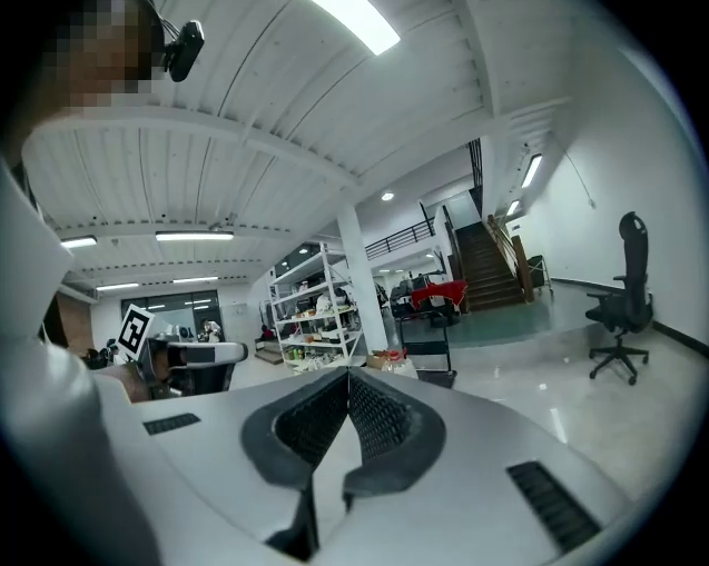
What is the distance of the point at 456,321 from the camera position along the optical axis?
280.6 cm

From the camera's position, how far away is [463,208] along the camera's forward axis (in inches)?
287.43

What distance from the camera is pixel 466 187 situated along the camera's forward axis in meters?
6.933

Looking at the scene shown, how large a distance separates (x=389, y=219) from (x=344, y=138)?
7.589 meters

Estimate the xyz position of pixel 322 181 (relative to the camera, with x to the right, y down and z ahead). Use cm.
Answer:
(-46.7, -148.9, 223.6)

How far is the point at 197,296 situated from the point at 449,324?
7340 mm

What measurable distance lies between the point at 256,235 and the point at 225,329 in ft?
13.147

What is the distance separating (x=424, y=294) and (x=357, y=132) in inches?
99.96

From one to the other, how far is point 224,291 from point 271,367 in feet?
11.443

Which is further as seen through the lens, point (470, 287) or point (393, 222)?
point (393, 222)

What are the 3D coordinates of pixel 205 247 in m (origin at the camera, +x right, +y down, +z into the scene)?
(-3.187, -0.781, 2.853)

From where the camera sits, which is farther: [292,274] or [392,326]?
[392,326]

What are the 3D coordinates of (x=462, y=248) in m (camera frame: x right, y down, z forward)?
(3.759, -1.209, 5.264)

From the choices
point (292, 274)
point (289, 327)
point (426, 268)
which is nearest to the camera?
point (292, 274)

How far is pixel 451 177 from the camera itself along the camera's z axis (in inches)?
223.91

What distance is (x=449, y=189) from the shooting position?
7238 millimetres

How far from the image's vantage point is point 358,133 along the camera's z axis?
153.0 cm

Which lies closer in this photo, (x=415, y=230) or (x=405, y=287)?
(x=405, y=287)

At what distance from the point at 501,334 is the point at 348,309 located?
2035mm

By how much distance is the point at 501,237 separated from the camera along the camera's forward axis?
366.9 cm

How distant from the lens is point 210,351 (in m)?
0.166

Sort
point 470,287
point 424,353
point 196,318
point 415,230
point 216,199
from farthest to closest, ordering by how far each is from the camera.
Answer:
point 415,230 → point 196,318 → point 470,287 → point 216,199 → point 424,353

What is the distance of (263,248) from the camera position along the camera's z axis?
12.863 feet
